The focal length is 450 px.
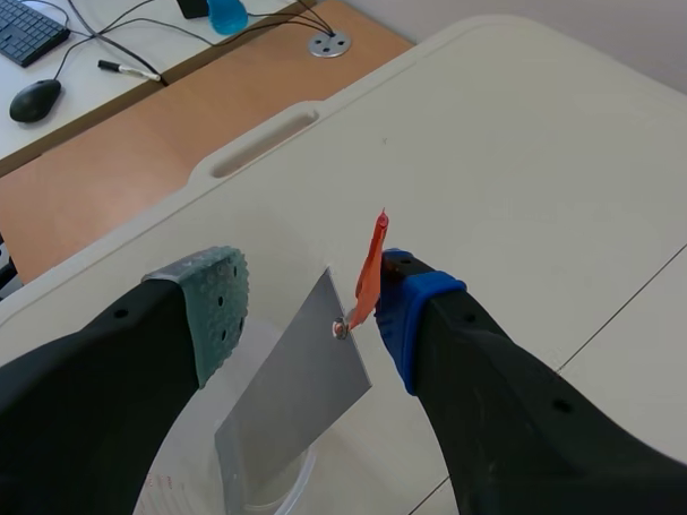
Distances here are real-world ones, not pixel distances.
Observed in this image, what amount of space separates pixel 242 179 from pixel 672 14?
0.445 meters

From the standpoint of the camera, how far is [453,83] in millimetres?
370

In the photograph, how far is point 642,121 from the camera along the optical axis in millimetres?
327

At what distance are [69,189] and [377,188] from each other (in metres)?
0.555

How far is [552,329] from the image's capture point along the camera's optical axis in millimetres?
257

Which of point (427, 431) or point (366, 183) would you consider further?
point (366, 183)

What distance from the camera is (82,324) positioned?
29.2cm

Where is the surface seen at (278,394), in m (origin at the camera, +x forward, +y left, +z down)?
(0.178, 0.026, 0.055)

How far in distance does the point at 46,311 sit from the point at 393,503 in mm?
254

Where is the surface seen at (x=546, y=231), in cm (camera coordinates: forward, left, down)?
(29.0, -13.4, -1.7)

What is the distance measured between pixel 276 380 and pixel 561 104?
311 mm

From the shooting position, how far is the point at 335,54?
754mm

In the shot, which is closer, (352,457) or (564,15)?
(352,457)

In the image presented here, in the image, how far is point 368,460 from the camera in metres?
0.235

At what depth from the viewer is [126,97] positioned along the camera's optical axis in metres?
0.753

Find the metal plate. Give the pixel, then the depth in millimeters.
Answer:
(294, 410), 167 millimeters

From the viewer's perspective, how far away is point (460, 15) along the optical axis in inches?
24.89

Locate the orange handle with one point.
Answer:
(370, 277)

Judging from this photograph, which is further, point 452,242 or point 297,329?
point 452,242
